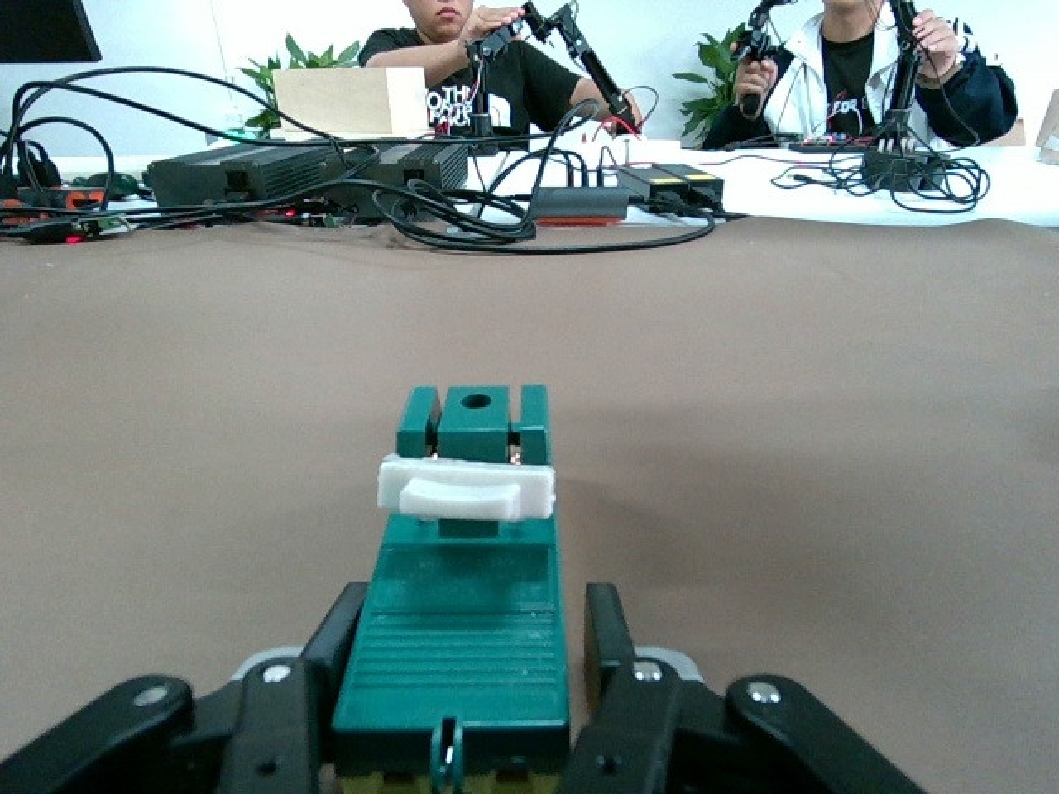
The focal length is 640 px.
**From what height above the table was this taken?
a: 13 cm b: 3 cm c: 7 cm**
a

